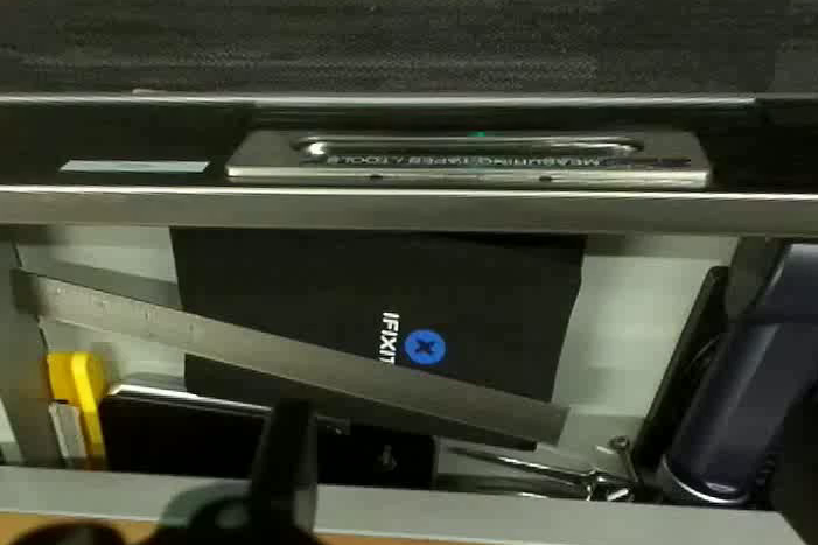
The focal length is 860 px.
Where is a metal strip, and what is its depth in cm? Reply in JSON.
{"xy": [420, 392], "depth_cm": 46.1}
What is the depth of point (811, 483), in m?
0.149
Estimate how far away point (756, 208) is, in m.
0.338
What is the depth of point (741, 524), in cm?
41.5
